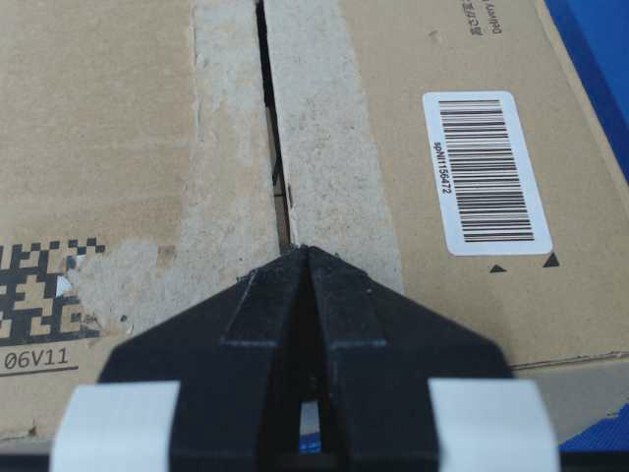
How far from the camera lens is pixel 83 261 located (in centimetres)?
17.2

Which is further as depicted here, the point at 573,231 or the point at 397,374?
the point at 573,231

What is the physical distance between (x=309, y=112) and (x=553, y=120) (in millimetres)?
77

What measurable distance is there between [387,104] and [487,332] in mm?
78

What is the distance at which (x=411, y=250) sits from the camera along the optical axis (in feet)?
0.566

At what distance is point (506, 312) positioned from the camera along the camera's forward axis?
165 millimetres

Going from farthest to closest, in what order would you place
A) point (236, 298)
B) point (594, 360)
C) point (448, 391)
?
point (594, 360), point (236, 298), point (448, 391)

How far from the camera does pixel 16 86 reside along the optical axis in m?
0.202

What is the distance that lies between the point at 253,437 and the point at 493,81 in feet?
0.551

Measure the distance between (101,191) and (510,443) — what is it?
14.1cm

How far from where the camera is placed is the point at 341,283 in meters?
0.125

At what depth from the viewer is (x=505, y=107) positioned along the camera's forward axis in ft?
0.659

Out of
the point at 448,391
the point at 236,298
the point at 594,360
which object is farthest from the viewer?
the point at 594,360

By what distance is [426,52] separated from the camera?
0.211m

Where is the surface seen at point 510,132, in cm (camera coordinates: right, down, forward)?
(6.2, -3.5, 19.6)

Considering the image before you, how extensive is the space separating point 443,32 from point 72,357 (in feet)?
0.509

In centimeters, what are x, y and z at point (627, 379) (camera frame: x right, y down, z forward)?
(8.5, 3.6, 17.1)

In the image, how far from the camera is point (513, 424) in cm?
7.8

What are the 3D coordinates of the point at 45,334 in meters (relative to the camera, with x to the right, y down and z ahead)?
(-0.067, 0.023, 0.162)

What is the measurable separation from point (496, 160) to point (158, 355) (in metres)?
0.131

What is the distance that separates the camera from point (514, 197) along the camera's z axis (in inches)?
7.23

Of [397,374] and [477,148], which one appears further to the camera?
[477,148]
